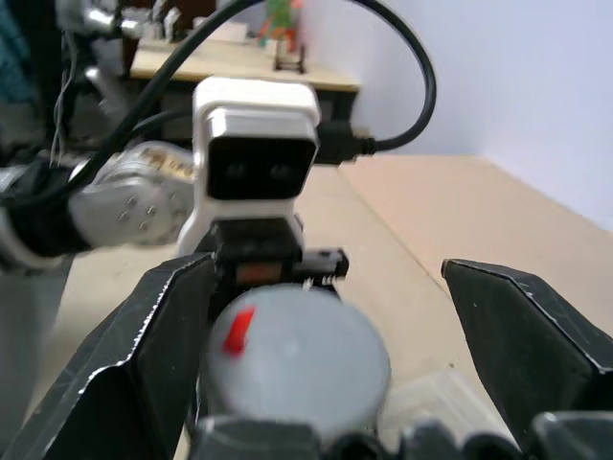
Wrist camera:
What's the depth of point (x=555, y=367) in this frame? -> 6.4 centimeters
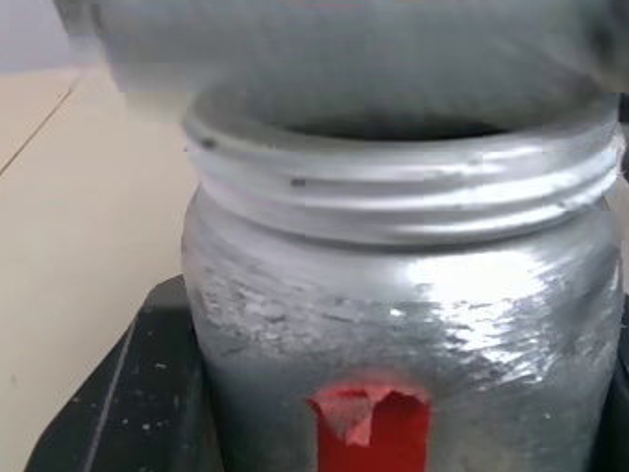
What's the depth of point (x=539, y=91) in this frame? -> 6.1 centimeters
